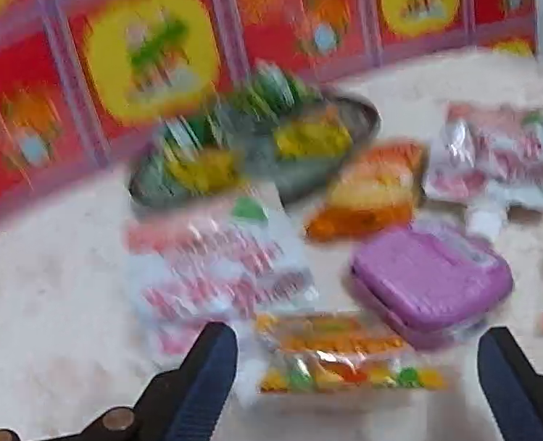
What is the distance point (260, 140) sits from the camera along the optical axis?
0.33m

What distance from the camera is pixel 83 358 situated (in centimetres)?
18.5

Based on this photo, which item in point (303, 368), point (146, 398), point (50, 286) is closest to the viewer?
point (146, 398)

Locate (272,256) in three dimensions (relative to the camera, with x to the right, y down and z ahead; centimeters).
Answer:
(0.0, 1.3, 16.5)

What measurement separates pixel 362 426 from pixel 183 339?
0.07m

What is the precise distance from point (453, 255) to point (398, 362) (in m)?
0.06

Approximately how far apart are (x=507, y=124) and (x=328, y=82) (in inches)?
10.41

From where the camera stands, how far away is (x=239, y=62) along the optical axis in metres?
0.39

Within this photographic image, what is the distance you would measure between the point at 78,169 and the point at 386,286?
320 millimetres

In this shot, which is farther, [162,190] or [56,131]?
[56,131]

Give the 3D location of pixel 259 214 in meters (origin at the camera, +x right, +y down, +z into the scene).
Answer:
(-0.005, -0.002, 0.181)

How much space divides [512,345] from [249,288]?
0.09 m

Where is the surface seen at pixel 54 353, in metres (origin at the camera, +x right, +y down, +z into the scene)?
(-0.108, 0.063, 0.192)

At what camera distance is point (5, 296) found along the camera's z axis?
247 millimetres

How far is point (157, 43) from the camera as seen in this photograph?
357 millimetres

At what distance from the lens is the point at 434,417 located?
121mm

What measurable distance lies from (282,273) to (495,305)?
0.254 ft

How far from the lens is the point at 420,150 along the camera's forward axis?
21.7cm

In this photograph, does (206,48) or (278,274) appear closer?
(278,274)

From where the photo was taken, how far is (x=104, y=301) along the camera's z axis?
0.22 metres

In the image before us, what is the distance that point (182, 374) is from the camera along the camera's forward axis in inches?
3.77

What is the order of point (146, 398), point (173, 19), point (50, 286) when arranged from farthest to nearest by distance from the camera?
point (173, 19)
point (50, 286)
point (146, 398)

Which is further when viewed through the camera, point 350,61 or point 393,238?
point 350,61
